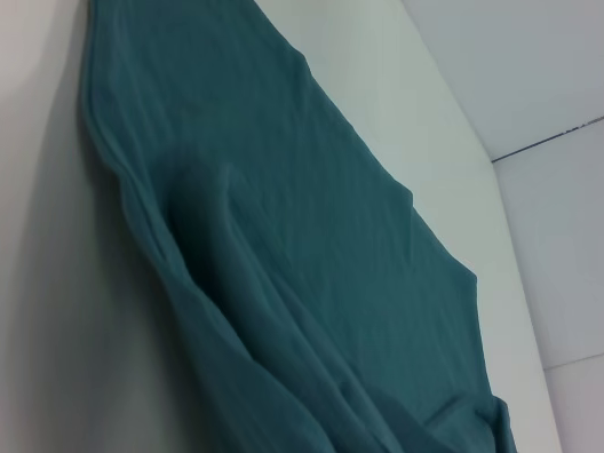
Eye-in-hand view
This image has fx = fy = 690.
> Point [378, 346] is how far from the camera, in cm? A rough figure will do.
47
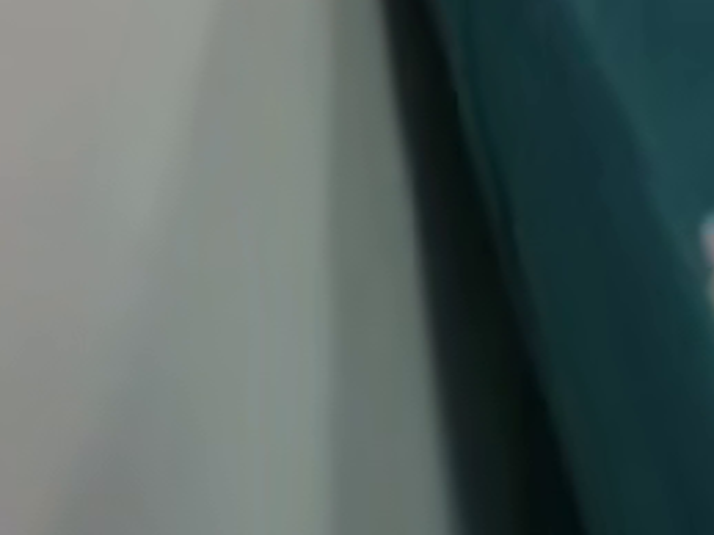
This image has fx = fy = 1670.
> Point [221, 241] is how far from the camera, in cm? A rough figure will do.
22
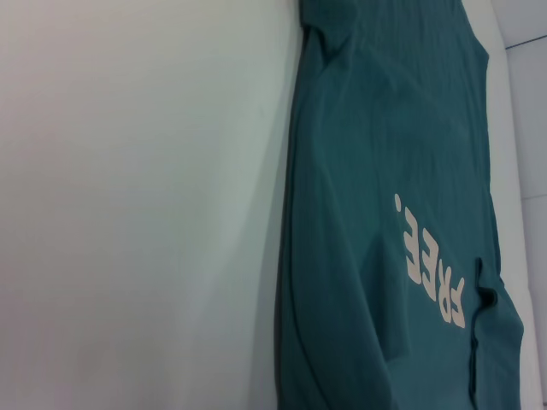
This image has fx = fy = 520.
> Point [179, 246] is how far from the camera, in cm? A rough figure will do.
18
